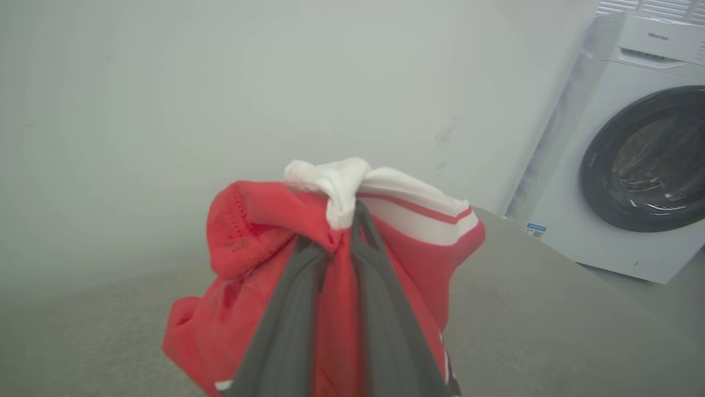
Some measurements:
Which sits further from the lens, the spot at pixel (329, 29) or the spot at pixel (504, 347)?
The spot at pixel (329, 29).
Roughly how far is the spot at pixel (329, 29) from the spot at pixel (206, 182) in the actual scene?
36.7 centimetres.
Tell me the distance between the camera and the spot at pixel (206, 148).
48.5 centimetres.
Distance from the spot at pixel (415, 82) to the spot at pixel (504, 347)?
54.1 centimetres.
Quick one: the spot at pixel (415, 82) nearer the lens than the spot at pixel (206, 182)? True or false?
False.
